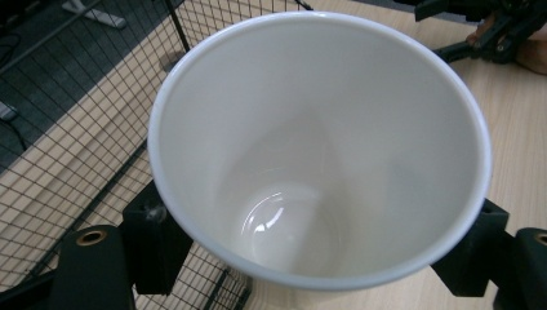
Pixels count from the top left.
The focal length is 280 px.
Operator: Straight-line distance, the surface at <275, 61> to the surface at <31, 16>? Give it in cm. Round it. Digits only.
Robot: 236
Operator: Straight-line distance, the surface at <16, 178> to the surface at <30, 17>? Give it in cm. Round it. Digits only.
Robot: 199
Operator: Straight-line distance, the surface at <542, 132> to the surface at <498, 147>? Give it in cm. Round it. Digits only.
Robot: 6
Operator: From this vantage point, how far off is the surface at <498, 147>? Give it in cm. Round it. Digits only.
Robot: 32
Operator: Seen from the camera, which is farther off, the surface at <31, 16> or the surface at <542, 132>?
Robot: surface at <31, 16>
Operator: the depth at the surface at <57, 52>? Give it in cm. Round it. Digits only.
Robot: 148
